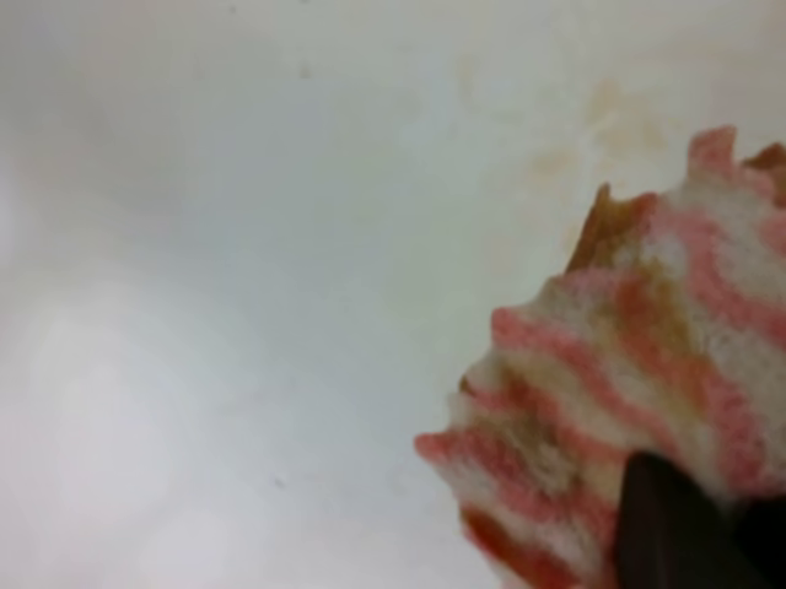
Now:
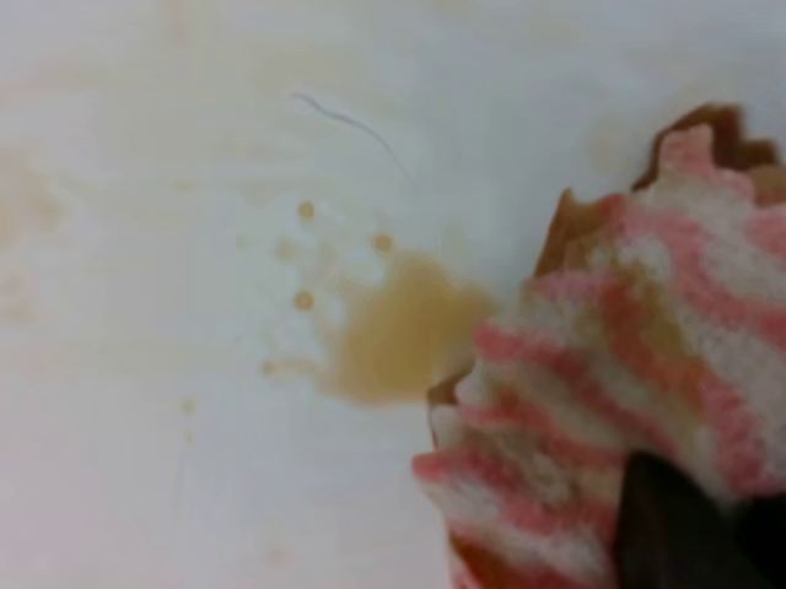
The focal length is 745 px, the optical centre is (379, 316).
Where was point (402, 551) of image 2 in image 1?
out of view
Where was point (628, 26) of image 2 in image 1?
out of view
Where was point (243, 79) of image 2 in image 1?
out of view
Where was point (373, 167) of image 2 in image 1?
out of view
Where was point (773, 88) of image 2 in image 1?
out of view
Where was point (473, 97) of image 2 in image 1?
out of view
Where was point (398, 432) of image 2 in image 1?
out of view
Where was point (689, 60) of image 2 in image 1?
out of view
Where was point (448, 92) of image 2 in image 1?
out of view
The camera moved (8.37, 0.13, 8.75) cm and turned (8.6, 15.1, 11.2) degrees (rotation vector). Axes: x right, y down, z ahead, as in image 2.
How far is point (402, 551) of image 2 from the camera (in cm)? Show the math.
Same point in image 1: out of view, so can't triangulate
Depth by eye ≈ 17.0 cm
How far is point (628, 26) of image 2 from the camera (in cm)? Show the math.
Same point in image 1: out of view, so can't triangulate
Depth by eye ≈ 17.6 cm
